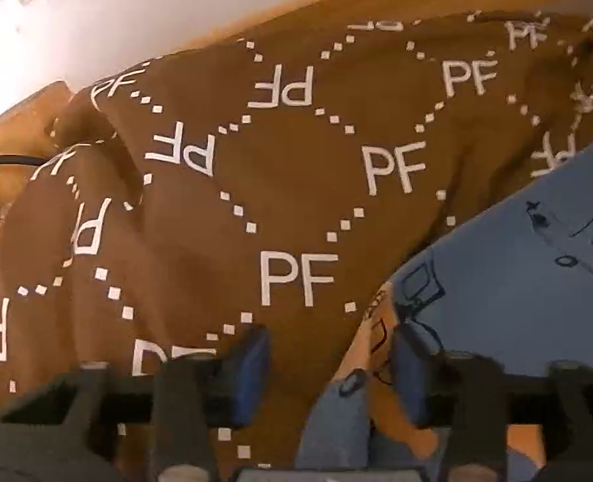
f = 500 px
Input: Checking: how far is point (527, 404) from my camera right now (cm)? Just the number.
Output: 8.0
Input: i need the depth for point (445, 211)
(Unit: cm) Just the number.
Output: 22.8
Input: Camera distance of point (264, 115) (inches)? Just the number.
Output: 9.8
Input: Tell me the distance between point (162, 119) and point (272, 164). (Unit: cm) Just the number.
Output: 5.9
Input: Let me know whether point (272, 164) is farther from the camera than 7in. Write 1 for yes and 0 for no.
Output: 1
